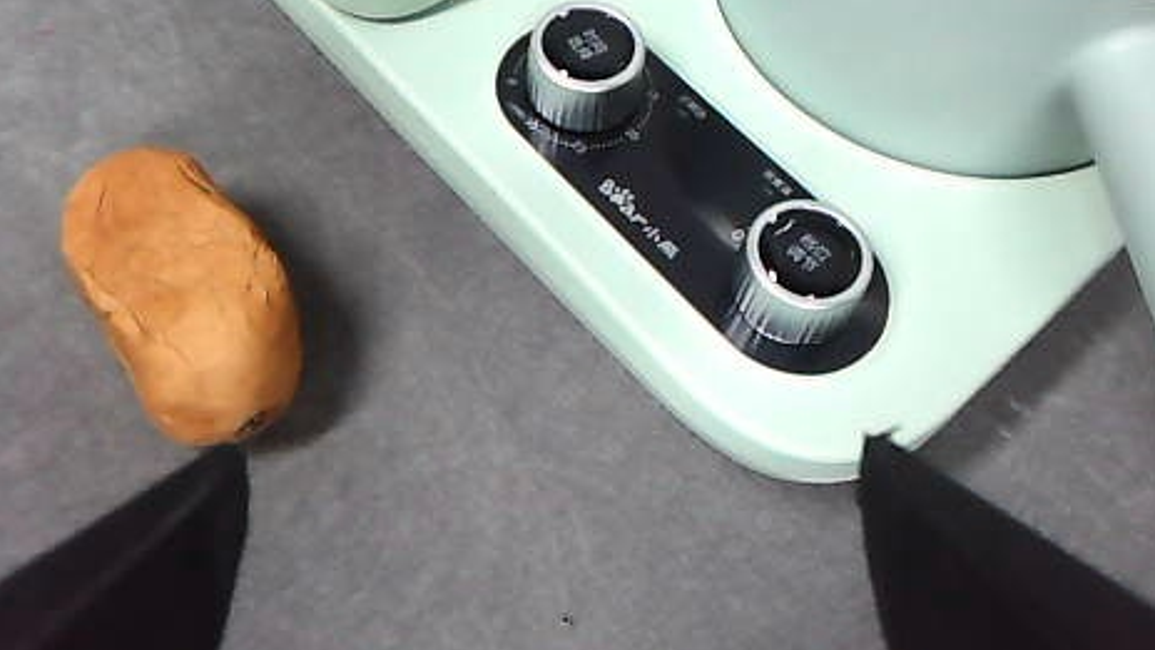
Could the gripper sweep through the whole left half of the photo and hit the potato at (187,285)?
Answer:
yes
Which way should the camera pan to push the potato at (187,285) further from the centre of the view, left or right?
Answer:
right
